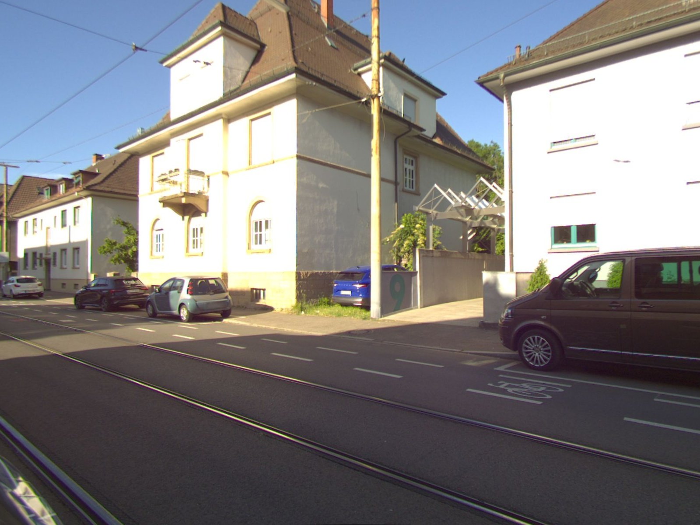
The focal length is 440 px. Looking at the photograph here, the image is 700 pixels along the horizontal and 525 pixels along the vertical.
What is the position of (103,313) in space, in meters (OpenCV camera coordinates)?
(-10.23, 2.08, 18.35)

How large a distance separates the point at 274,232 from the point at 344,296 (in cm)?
379

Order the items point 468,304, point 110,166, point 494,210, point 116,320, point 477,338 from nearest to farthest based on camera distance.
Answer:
point 477,338 < point 494,210 < point 116,320 < point 468,304 < point 110,166

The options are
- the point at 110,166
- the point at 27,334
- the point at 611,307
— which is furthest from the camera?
the point at 110,166

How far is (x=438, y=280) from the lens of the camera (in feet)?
53.2

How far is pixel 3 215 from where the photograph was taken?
43.9m

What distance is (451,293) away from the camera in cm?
1694

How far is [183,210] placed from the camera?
20972 mm

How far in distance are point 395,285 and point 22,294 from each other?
26322mm

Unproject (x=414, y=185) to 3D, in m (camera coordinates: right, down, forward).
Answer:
(3.58, -4.14, 24.11)

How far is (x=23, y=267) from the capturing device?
40562 millimetres

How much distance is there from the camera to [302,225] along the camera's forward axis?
54.2ft

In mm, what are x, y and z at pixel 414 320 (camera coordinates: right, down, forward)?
(1954, 1727, 13275)

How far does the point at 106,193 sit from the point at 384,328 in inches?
1010

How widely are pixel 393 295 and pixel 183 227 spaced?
11.8 metres

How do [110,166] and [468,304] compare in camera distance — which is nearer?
[468,304]

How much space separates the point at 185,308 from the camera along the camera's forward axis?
14047 mm

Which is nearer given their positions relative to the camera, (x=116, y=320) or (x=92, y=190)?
(x=116, y=320)

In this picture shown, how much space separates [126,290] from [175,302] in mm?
5206

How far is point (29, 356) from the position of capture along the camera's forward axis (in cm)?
811

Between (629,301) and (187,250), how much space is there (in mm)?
18836

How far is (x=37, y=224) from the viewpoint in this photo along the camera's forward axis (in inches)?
1486

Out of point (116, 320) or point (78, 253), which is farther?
point (78, 253)
